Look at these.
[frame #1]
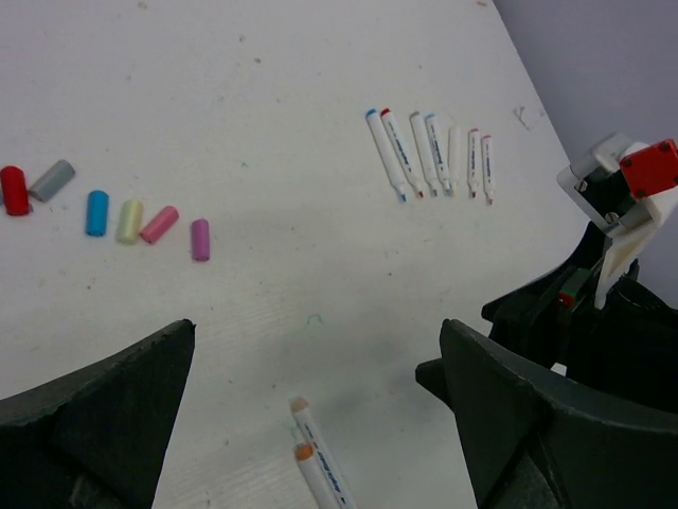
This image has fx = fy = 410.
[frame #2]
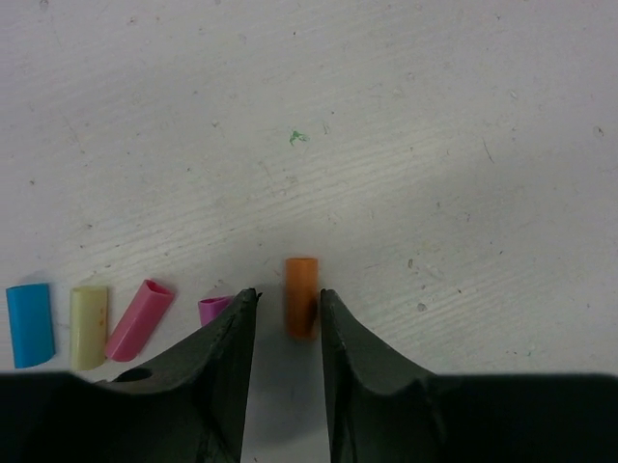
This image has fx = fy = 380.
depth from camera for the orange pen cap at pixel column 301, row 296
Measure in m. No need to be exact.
0.15
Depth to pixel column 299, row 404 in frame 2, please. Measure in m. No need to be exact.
0.15
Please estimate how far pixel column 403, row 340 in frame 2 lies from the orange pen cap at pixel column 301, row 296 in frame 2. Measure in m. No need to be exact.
0.05
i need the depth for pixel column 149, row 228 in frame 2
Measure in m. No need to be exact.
0.15
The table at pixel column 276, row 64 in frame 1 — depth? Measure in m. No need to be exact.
0.42
